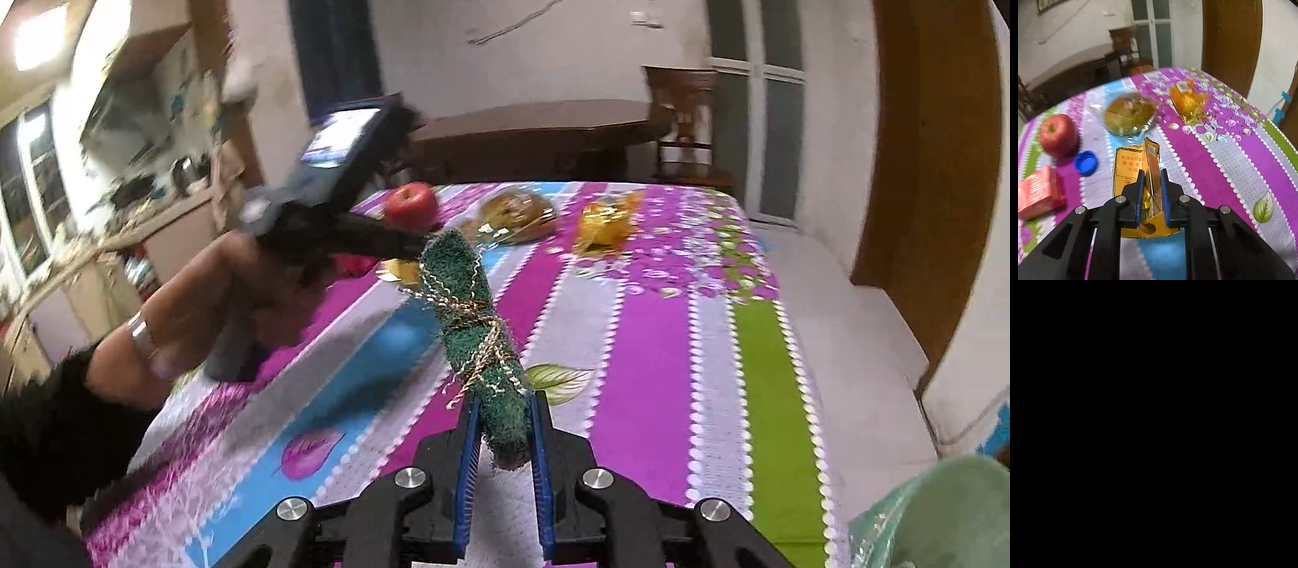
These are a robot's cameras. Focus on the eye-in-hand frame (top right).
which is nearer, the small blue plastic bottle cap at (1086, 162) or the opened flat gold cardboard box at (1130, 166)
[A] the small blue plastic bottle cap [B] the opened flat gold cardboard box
[B] the opened flat gold cardboard box
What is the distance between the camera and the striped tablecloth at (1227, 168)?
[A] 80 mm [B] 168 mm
[B] 168 mm
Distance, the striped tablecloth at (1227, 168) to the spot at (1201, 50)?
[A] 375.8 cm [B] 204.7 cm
[B] 204.7 cm
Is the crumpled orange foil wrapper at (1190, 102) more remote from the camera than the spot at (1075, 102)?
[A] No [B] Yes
[A] No
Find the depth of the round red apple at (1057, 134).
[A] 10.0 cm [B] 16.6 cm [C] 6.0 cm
[B] 16.6 cm
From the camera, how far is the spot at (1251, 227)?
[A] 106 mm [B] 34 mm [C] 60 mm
[A] 106 mm
